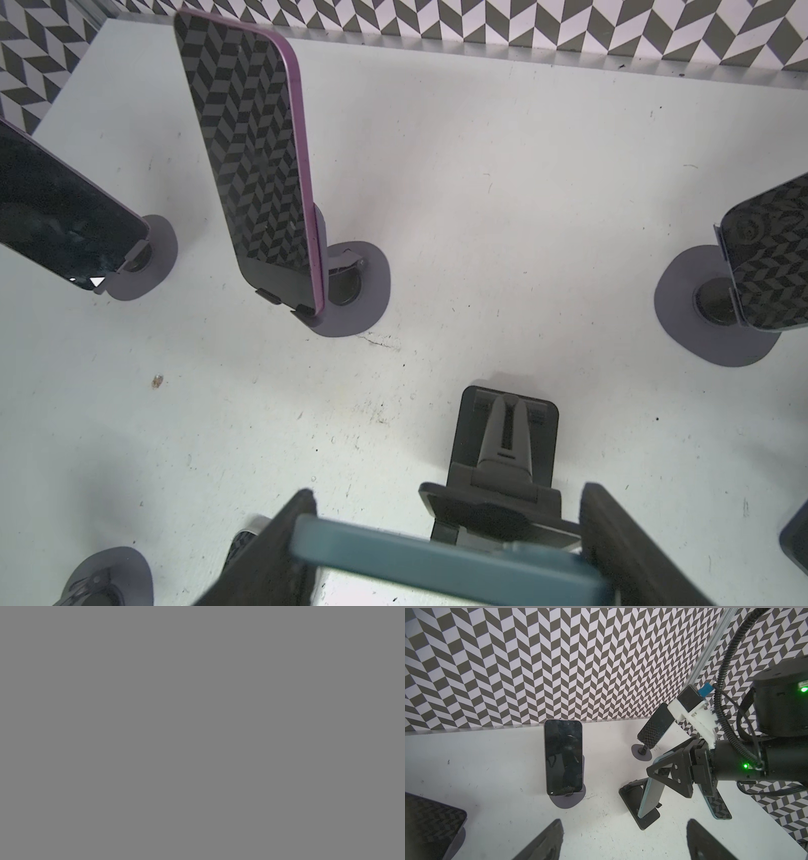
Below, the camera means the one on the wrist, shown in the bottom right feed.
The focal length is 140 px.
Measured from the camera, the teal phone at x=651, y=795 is 0.298m away.
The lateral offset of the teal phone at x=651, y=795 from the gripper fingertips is 0.066m right.
